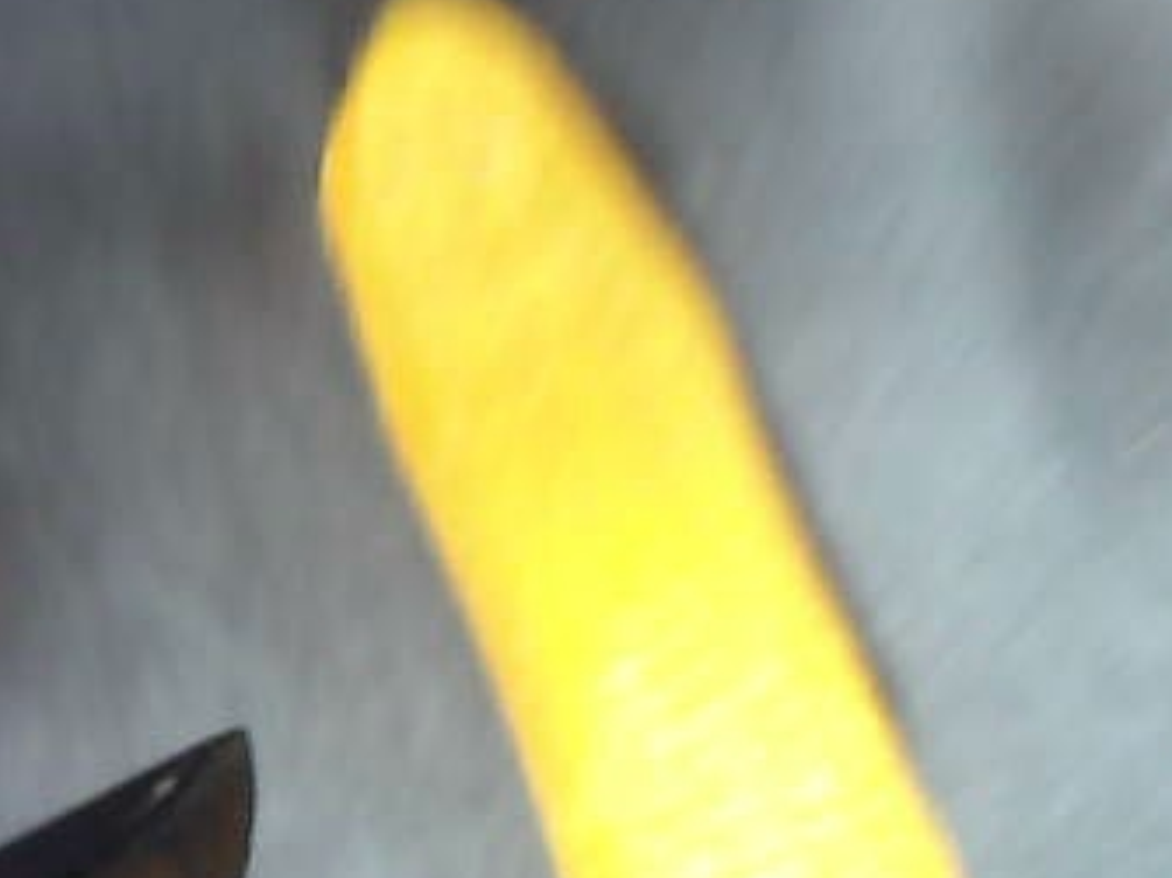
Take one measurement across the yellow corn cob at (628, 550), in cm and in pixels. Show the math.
Physical size ≈ 4.0 cm
Edges: (467, 621), (785, 482)
Size in the image = sqrt((785 - 467)^2 + (621 - 482)^2) = 347 px
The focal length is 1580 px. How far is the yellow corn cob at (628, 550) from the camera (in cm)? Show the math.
Depth = focal length * physical size / size in the image = 1580 * 4.0 / 347 = 18.2 cm
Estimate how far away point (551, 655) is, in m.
0.172
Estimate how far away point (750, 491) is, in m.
0.179
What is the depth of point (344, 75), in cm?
20.2
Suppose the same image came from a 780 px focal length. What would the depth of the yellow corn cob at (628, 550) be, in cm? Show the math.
Depth = focal length * physical size / size in the image = 780 * 4.0 / 347 = 9.0 cm
